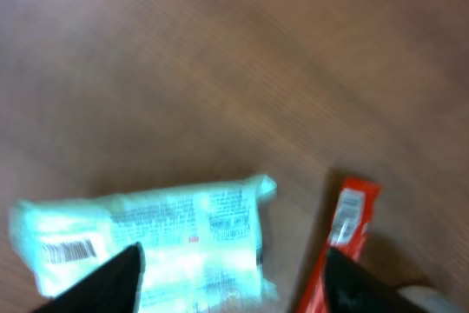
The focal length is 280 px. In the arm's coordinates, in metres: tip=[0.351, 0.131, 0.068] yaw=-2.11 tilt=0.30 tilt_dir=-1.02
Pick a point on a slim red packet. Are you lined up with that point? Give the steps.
Slim red packet: at (360, 191)
Where the gripper would land: (216, 201)
Error right in the image ≈ 0.089 m
Error up in the image ≈ 0.001 m
Image right, in the arm's axes = (cos(yaw), sin(yaw)) = (cos(-2.11), sin(-2.11)) = (-0.513, -0.858)
Image up, in the arm's axes = (-sin(yaw), cos(yaw)) = (0.858, -0.513)
Move = error right × image right + error up × image up = 0.089 × (-0.513, -0.858) + 0.001 × (0.858, -0.513) = (-0.045, -0.077) m
Target = tip + move = (0.351, 0.131) + (-0.045, -0.077) = (0.306, 0.054) m
Distance to move = √((-0.045)² + (-0.077)²) = 0.089 m
Lined up (within 0.02 m)? 0.089 ≥ 0.02, so no
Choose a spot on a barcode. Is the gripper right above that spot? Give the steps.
Barcode: at (62, 252)
Where the gripper would land: (216, 201)
Error right in the image ≈ -0.078 m
Error up in the image ≈ -0.022 m
Image right, in the arm's axes = (cos(yaw), sin(yaw)) = (cos(-2.11), sin(-2.11)) = (-0.513, -0.858)
Image up, in the arm's axes = (-sin(yaw), cos(yaw)) = (0.858, -0.513)
Move = error right × image right + error up × image up = -0.078 × (-0.513, -0.858) + (-0.022) × (0.858, -0.513) = (0.021, 0.078) m
Target = tip + move = (0.351, 0.131) + (0.021, 0.078) = (0.372, 0.209) m
Distance to move = √(0.021² + 0.078²) = 0.081 m
Lined up (within 0.02 m)? 0.081 ≥ 0.02, so no
